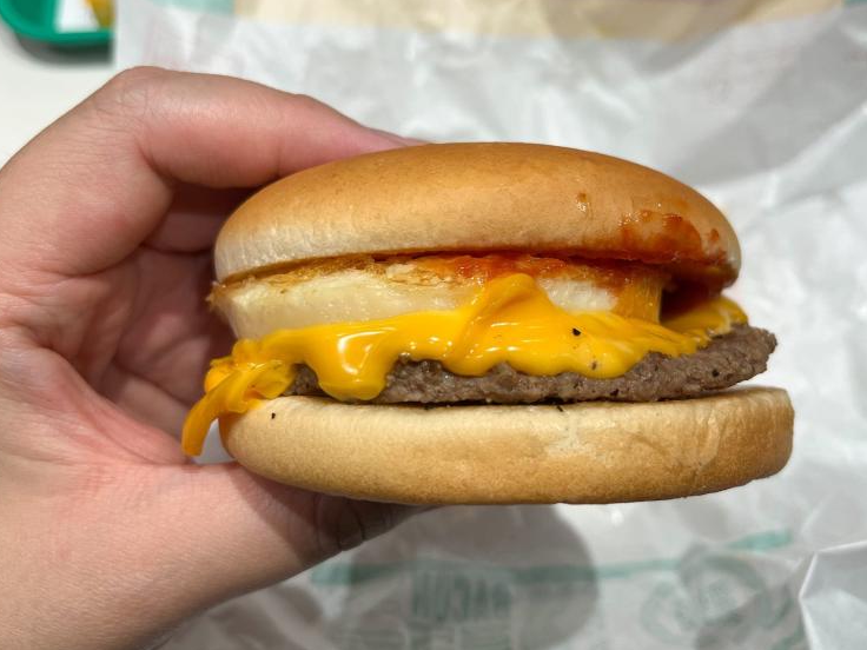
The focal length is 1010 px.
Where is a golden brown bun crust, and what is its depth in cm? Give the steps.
Pixel: (518, 449)
Edge pixels: (231, 449), (792, 444)
Size in pixels = √((792 − 231)² + (449 − 444)²) = 561 px
Real size ≈ 9.2 cm
Distance from the camera = focal length × real size ÷ size in pixels = 1010 × 9.2 ÷ 561 = 16.6 cm
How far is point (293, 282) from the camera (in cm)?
18.9
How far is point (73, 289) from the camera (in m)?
0.22
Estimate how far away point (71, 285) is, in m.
0.22
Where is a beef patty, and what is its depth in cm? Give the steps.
Pixel: (573, 385)
Edge pixels: (286, 392), (767, 360)
Size in pixels = √((767 − 286)² + (392 − 360)²) = 482 px
Real size ≈ 8.4 cm
Distance from the camera = focal length × real size ÷ size in pixels = 1010 × 8.4 ÷ 482 = 17.6 cm
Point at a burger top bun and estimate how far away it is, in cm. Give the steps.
Pixel: (481, 210)
Edge pixels: (237, 210), (721, 213)
Size in pixels = √((721 − 237)² + (213 − 210)²) = 484 px
Real size ≈ 8.4 cm
Distance from the camera = focal length × real size ÷ size in pixels = 1010 × 8.4 ÷ 484 = 17.5 cm
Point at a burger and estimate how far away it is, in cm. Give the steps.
Pixel: (489, 331)
Edge pixels: (211, 303), (772, 350)
Size in pixels = √((772 − 211)² + (350 − 303)²) = 563 px
Real size ≈ 9.7 cm
Distance from the camera = focal length × real size ÷ size in pixels = 1010 × 9.7 ÷ 563 = 17.4 cm
